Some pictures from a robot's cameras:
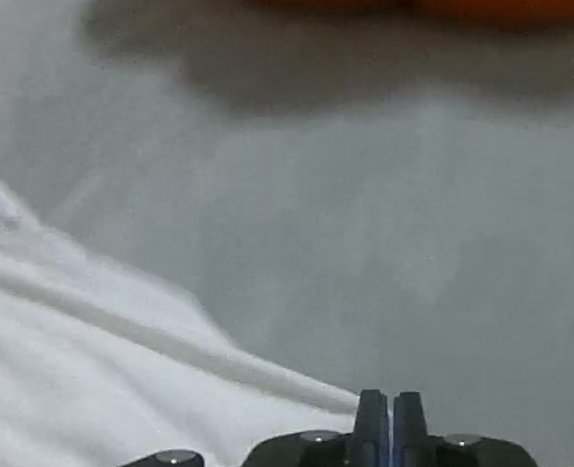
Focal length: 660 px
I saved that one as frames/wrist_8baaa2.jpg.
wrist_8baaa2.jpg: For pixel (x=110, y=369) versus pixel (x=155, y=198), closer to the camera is pixel (x=110, y=369).
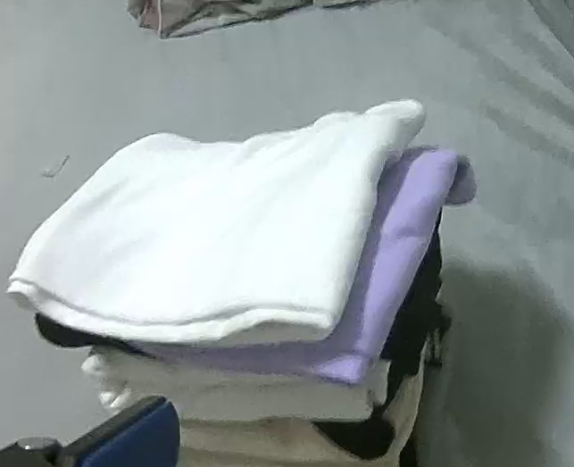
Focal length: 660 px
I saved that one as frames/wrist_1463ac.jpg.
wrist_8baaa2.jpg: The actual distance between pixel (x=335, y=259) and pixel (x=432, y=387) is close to 66 mm.
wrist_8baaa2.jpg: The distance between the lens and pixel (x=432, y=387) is 201 mm.
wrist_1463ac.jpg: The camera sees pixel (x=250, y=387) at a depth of 335 mm.
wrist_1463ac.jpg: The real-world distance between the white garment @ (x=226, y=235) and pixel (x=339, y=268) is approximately 72 mm.
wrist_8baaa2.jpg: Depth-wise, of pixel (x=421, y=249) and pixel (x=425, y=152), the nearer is pixel (x=421, y=249).
